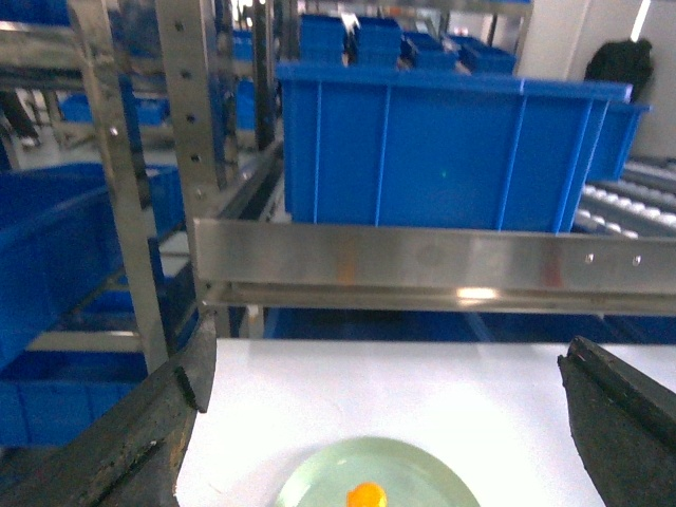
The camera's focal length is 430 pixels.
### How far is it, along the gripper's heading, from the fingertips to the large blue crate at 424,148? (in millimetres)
356mm.

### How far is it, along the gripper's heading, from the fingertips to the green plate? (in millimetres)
156mm.

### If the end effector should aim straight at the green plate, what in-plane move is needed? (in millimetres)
Right: 54mm and down: 298mm.

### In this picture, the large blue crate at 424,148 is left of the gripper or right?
Right.

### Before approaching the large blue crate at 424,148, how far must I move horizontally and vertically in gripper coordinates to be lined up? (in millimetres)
Right: 72mm and down: 50mm.

